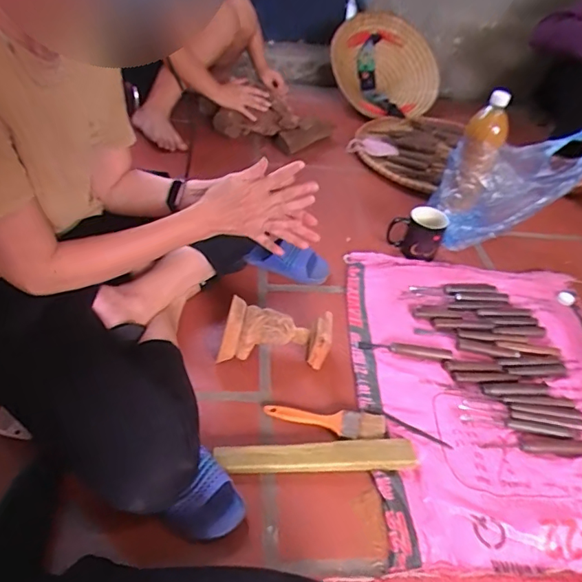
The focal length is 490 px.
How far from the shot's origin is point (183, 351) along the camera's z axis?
78.0 centimetres

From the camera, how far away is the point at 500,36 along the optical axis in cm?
160.6

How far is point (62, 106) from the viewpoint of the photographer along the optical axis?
581mm

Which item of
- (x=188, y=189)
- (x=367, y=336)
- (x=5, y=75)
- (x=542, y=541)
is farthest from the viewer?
(x=367, y=336)

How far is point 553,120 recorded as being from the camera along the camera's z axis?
1533 mm

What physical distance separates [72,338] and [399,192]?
92.9 centimetres

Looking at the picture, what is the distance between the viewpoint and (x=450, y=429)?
0.751m

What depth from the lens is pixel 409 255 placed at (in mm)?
1040

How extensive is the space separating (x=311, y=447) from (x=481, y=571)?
10.06 inches

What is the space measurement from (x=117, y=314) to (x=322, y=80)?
4.040ft

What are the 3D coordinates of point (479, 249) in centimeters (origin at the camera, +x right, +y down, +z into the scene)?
(41.5, -9.2, 107.7)

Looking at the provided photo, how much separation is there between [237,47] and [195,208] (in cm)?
74.7

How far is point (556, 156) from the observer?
3.260ft

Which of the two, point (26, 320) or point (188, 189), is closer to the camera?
point (26, 320)

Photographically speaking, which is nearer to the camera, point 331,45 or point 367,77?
point 331,45

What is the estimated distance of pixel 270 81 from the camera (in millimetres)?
1371

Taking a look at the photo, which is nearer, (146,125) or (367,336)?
(367,336)

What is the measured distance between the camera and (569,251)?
44.03 inches

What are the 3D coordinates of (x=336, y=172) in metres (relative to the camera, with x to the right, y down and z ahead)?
(0.124, -0.320, 1.318)

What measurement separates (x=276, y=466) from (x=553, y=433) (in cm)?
43.7

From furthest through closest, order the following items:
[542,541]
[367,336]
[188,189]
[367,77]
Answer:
[367,77], [367,336], [188,189], [542,541]

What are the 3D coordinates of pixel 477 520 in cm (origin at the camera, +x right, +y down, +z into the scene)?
(24.5, 30.2, 64.2)

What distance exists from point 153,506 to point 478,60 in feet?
5.637
